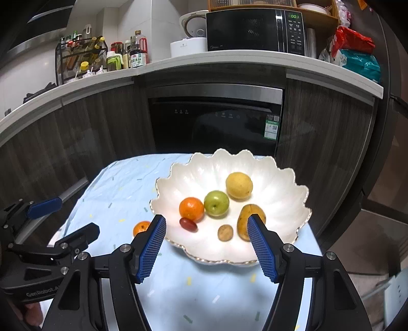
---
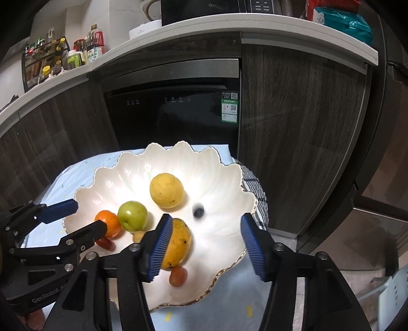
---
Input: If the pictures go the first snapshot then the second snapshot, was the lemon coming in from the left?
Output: no
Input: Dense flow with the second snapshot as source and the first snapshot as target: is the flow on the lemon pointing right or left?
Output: right
